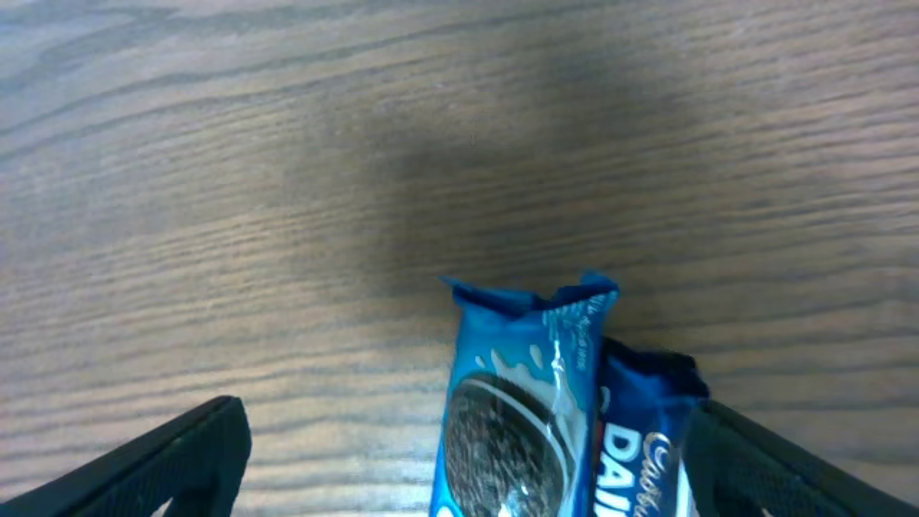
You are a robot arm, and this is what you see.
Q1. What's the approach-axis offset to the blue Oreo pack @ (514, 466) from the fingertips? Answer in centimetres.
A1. around 1.6 cm

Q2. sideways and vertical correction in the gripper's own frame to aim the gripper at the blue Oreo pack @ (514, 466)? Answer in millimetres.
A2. right by 14 mm and down by 31 mm

